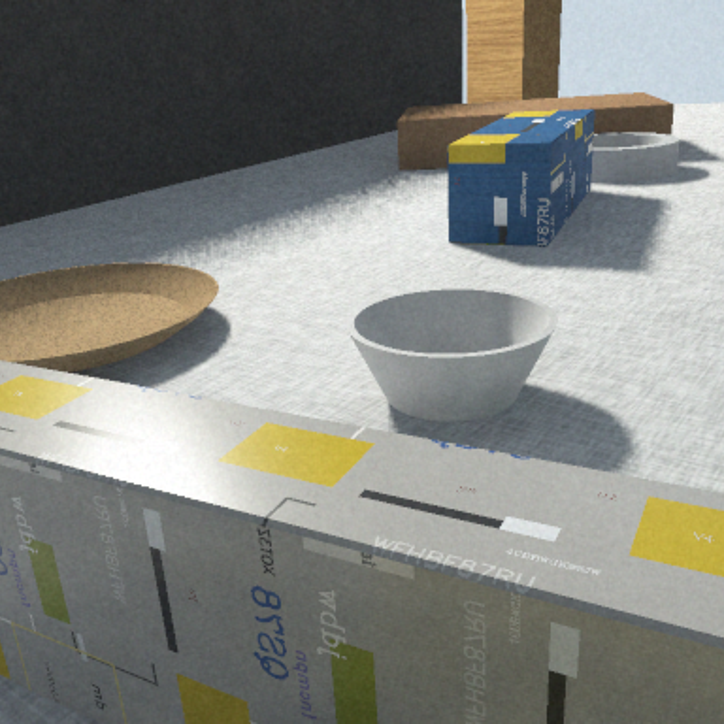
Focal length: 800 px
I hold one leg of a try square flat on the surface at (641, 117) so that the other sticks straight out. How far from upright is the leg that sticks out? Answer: 90 degrees
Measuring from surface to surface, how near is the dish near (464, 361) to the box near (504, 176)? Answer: 0.164 metres
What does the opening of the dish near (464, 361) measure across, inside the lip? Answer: 0.063 metres
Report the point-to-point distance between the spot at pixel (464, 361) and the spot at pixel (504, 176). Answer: 0.233 metres
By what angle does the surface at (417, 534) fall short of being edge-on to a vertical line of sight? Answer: 90 degrees
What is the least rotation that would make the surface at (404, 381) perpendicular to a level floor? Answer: 25 degrees
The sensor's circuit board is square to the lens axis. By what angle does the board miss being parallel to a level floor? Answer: 68 degrees
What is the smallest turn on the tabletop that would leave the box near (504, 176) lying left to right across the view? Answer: 68 degrees
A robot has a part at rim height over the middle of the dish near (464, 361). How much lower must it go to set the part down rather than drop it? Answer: 0.022 metres
